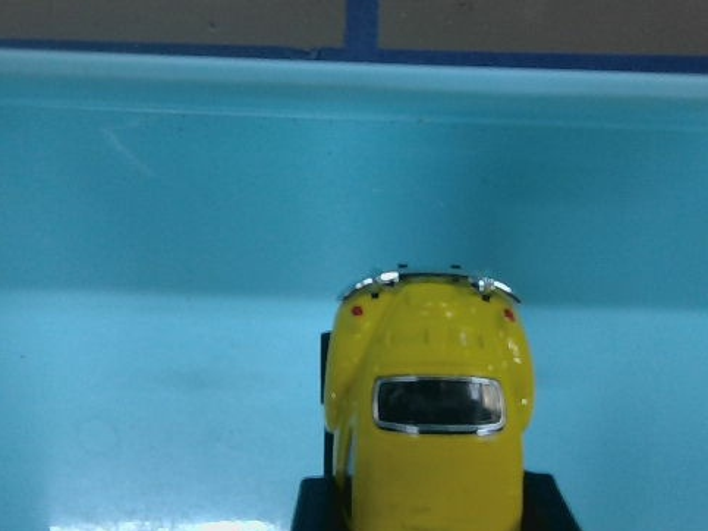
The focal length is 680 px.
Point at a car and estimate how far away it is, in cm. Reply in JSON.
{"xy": [428, 383], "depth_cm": 13.3}
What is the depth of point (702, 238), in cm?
22.0
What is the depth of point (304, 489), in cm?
14.4
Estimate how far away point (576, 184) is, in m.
0.214
